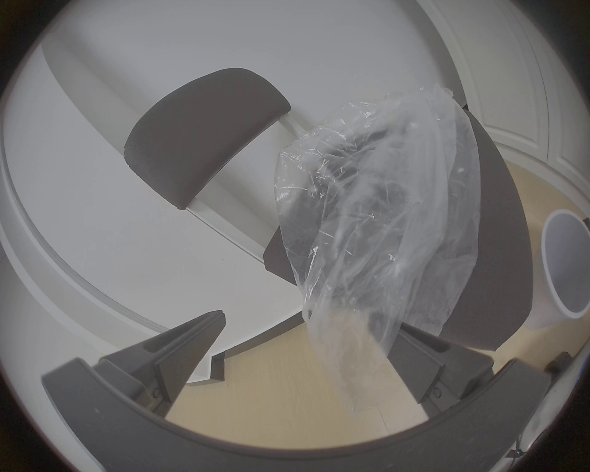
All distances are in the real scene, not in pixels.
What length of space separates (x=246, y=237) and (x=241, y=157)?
0.360 meters

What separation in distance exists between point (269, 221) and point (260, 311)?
14.36 inches

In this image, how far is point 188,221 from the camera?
31.8cm

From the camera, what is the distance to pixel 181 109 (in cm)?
20.8

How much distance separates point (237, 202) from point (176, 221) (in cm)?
28.0

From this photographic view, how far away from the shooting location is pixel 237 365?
0.702 m

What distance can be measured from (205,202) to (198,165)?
0.071 meters

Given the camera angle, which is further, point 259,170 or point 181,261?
point 259,170

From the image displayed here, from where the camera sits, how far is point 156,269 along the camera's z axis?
0.392 meters

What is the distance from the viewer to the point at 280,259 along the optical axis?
0.874 feet

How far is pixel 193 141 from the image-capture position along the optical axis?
8.89 inches

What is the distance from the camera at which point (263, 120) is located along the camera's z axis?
31.0 centimetres

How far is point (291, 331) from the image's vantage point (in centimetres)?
66.4

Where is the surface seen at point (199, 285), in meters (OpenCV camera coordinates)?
(-0.294, 0.150, 0.435)

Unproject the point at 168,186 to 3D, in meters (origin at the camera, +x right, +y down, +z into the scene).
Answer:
(-0.205, -0.082, 0.211)

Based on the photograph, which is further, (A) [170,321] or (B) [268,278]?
(A) [170,321]

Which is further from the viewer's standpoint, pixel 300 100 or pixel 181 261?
pixel 300 100

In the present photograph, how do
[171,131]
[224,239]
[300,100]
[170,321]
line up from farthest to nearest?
1. [170,321]
2. [300,100]
3. [224,239]
4. [171,131]

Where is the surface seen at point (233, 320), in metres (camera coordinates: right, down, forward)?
(-0.243, 0.336, 0.568)

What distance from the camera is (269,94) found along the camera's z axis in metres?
0.312

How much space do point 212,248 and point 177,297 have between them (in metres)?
0.287

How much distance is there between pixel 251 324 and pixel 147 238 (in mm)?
501

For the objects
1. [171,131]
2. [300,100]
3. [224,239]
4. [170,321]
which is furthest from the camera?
[170,321]
